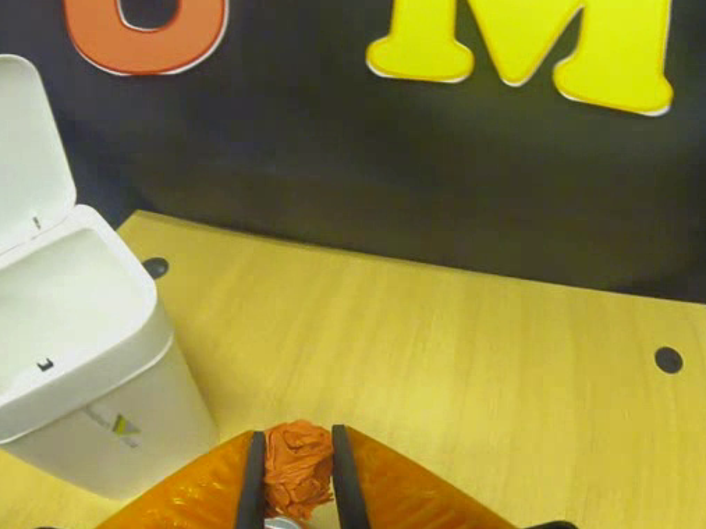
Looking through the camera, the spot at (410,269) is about 69.5 cm away.
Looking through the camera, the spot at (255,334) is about 58.6 cm away.
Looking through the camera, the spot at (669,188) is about 46.9 cm away.
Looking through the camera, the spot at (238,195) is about 65.1 cm away.
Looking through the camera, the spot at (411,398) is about 52.2 cm away.
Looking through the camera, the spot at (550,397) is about 52.0 cm away.
